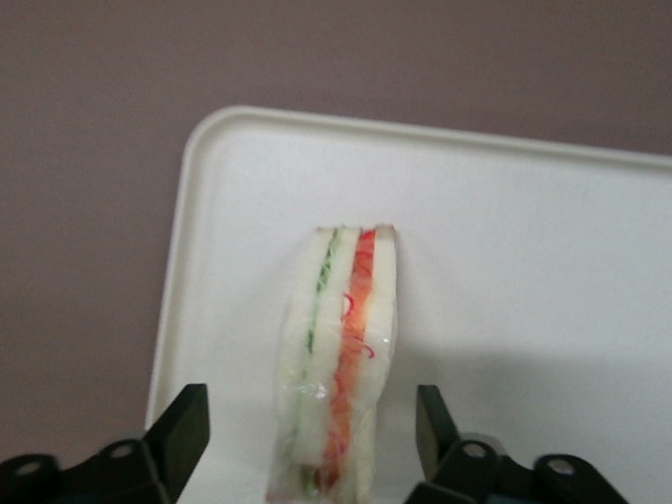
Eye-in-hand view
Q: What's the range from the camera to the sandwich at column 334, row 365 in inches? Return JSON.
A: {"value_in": 7.1}
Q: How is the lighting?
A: Dim and soft
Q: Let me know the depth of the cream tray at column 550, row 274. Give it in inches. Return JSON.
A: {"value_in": 9.6}
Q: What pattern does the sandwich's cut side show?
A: It has lengthwise stripes of white, green and red-orange.
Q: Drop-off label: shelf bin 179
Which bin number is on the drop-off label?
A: The label says shelf bin 179.
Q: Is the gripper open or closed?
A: The gripper is open.
